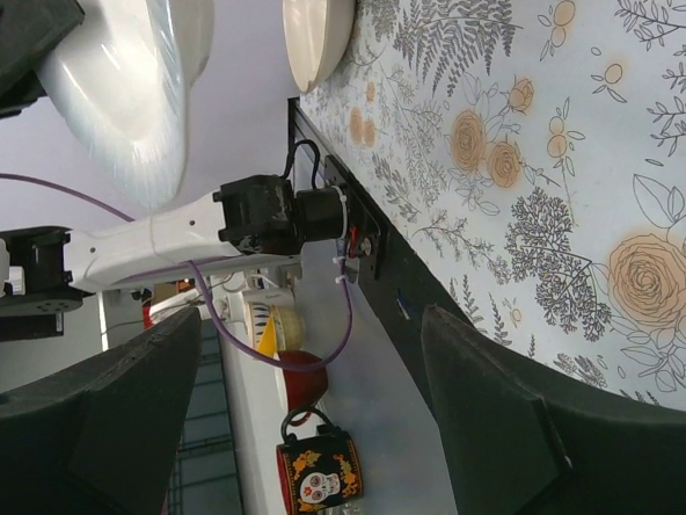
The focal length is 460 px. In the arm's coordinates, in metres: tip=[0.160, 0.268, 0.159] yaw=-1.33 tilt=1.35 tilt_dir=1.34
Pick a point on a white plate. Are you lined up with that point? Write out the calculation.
White plate: pixel (118, 78)
Where the gripper would land if lowered straight down: (662, 268)
Error right in the picture ≈ -0.107 m
Error up in the picture ≈ 0.069 m
Picture right, in the arm's axes = (cos(yaw), sin(yaw)) = (cos(-1.33), sin(-1.33)) = (0.238, -0.971)
Picture up, in the arm's axes = (-sin(yaw), cos(yaw)) = (0.971, 0.238)
Move = error right × picture right + error up × picture up = -0.107 × (0.238, -0.971) + 0.069 × (0.971, 0.238) = (0.042, 0.120) m
Target = tip + move = (0.160, 0.268) + (0.042, 0.120) = (0.202, 0.388) m
Distance to move = √(0.042² + 0.120²) = 0.127 m
Lined up (within 0.02 m)? 0.127 ≥ 0.02, so no
